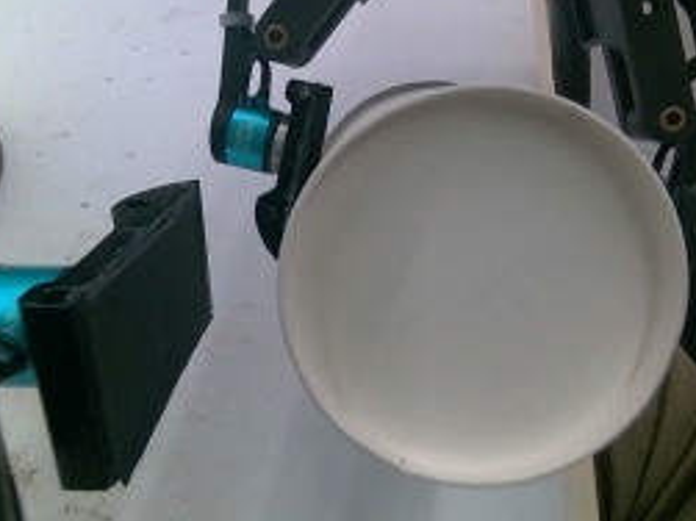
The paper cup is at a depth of 79 millimetres.
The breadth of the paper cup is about 53 millimetres.
